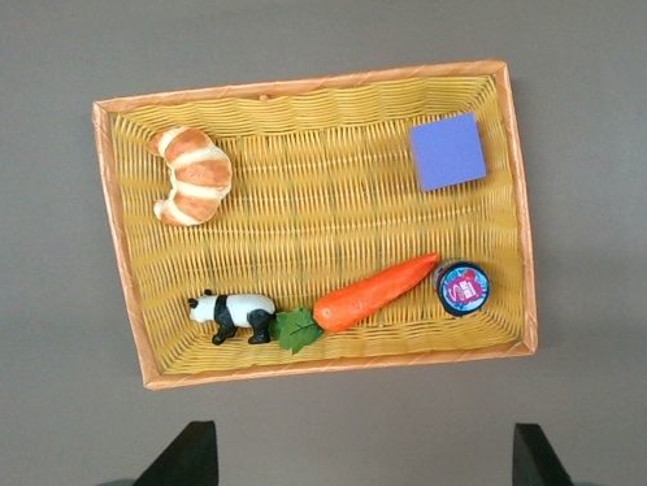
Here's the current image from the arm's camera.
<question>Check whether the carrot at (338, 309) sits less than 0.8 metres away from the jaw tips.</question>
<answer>Yes</answer>
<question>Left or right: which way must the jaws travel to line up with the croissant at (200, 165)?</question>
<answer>left</answer>
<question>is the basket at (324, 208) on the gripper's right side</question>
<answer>No</answer>
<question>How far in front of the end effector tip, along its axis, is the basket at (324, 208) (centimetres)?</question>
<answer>38.3</answer>
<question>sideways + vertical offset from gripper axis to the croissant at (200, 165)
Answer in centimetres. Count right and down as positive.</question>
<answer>[-18.0, -12.8]</answer>
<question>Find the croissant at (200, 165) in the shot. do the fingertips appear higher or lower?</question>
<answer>Lower</answer>
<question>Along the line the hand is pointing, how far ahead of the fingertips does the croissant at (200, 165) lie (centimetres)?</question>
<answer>33.4</answer>
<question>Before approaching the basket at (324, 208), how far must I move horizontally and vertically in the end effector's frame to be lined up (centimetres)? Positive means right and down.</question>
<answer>[-6.7, -8.7]</answer>
